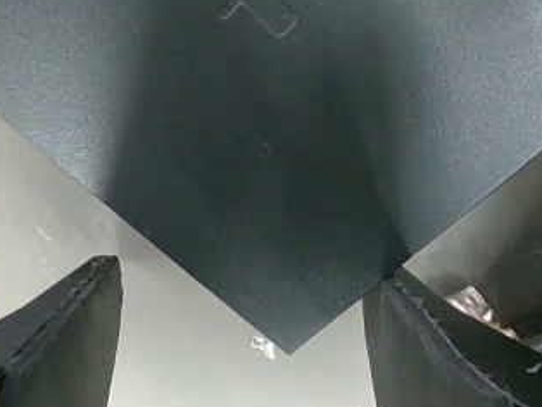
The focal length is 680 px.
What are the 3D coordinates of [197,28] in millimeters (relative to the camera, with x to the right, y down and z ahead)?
(-12, -28, 107)

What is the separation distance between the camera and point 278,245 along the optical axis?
0.12 meters

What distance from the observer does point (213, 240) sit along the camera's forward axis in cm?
12.3

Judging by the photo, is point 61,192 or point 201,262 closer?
point 201,262

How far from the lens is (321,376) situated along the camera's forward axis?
16.5cm

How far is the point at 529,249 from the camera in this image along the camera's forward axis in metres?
0.15

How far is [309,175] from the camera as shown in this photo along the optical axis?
0.385 feet

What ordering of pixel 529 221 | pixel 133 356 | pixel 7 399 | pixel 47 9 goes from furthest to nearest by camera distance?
pixel 133 356 > pixel 529 221 > pixel 47 9 > pixel 7 399

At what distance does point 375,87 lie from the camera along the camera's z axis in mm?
111

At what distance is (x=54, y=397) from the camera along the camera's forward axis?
0.10 metres

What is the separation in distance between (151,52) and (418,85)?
1.73 inches

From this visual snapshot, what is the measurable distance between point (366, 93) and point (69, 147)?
5.2 centimetres

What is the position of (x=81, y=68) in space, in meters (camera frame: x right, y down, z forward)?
(-0.032, -0.023, 0.110)

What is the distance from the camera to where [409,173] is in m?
0.12

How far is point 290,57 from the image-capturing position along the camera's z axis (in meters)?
0.11

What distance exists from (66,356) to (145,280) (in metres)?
0.05

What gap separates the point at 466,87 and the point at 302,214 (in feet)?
0.12

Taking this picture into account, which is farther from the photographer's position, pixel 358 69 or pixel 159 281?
pixel 159 281

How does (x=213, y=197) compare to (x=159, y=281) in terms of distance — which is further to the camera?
(x=159, y=281)

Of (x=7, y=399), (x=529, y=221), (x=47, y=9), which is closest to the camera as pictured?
(x=7, y=399)

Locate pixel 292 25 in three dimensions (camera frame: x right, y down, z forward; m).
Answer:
(0.003, -0.028, 0.107)

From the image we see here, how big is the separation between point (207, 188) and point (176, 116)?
1.4 centimetres
